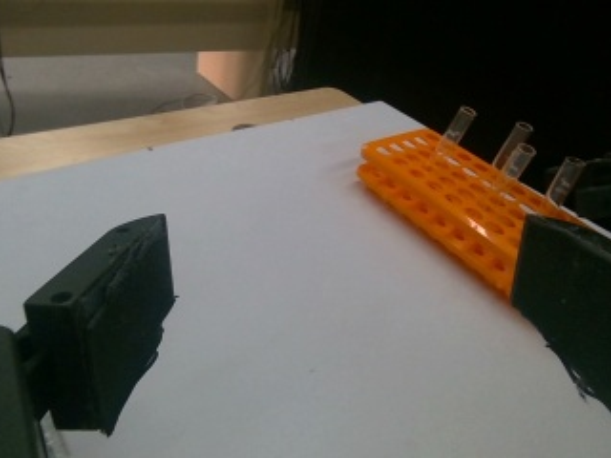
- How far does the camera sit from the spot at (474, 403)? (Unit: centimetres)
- Close to 27.8 cm.
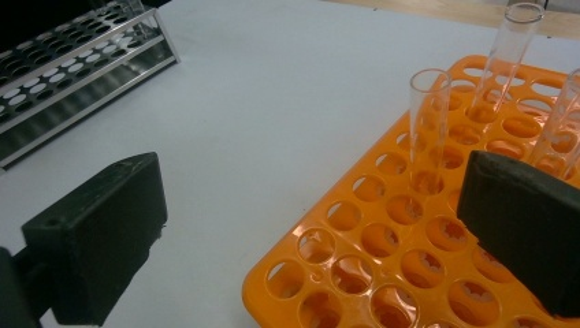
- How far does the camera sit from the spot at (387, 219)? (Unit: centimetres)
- Close to 15.3 cm.
